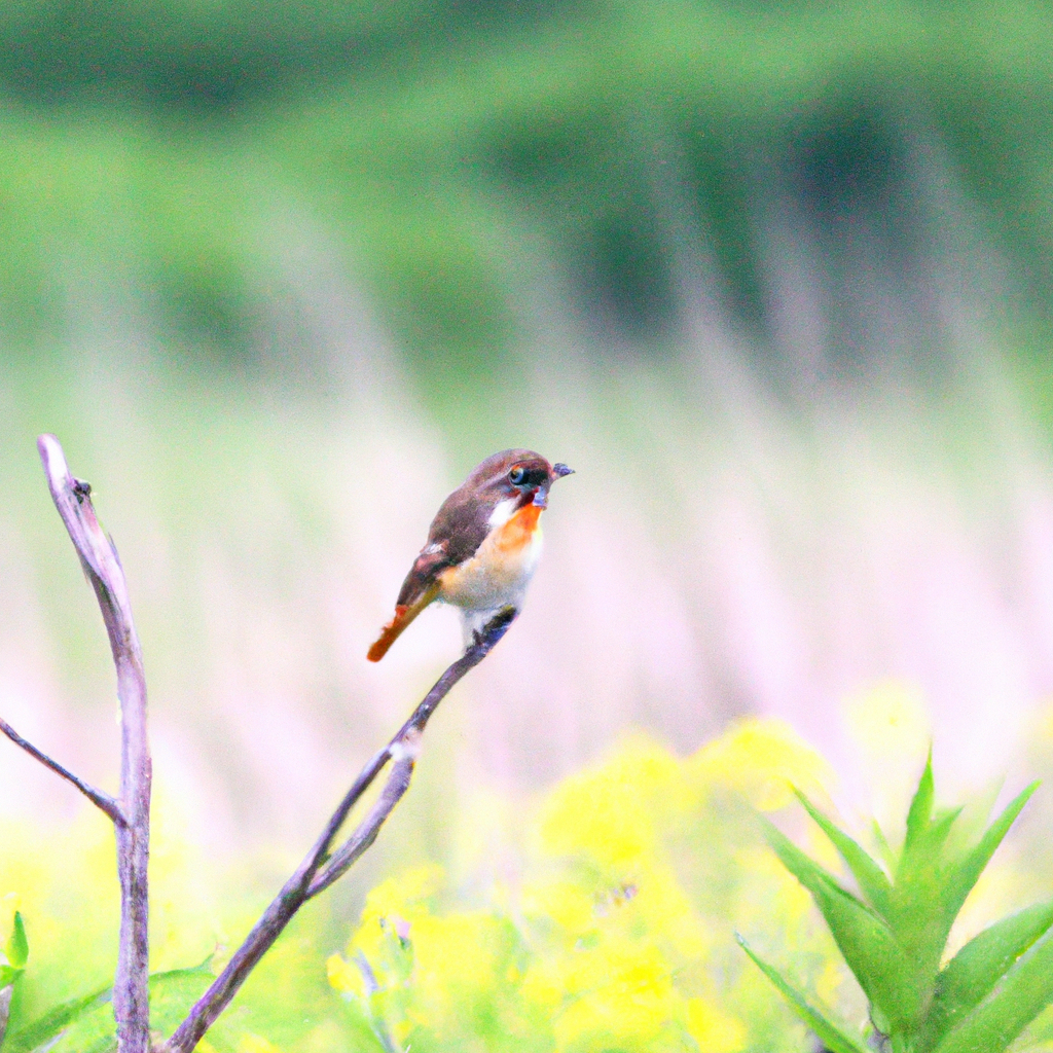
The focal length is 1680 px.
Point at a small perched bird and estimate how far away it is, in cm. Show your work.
Pixel: (479, 544)
Opposite edges: (378, 660), (544, 461)
Size in pixels = sqrt((544 - 378)^2 + (660 - 461)^2) = 259 px
Actual size ≈ 11.8 cm
Distance from the camera = focal length * actual size / size in pixels = 1680 * 11.8 / 259 = 76.5 cm
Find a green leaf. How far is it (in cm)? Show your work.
Pixel: (861, 938)
Opposite edges: (768, 823), (919, 1014)
Size in pixels = sqrt((919 - 768)^2 + (1014 - 823)^2) = 243 px
Actual size ≈ 10.4 cm
Distance from the camera = focal length * actual size / size in pixels = 1680 * 10.4 / 243 = 71.9 cm
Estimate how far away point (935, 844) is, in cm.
72.8
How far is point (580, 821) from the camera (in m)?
0.85
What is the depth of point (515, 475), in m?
0.76
